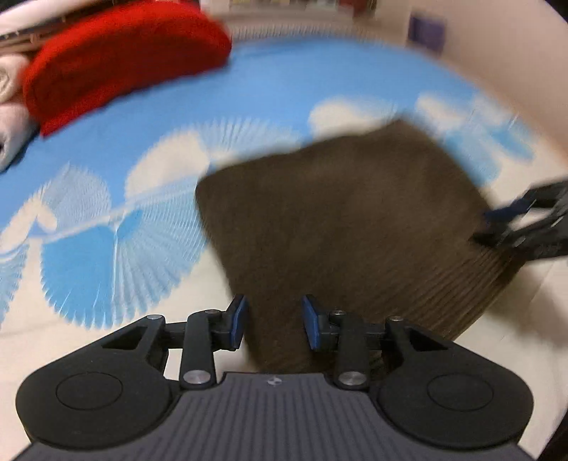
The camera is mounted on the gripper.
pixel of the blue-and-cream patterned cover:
x=106, y=227
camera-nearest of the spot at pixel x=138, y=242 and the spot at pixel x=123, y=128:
spot at pixel x=138, y=242
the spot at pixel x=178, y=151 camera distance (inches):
15.8
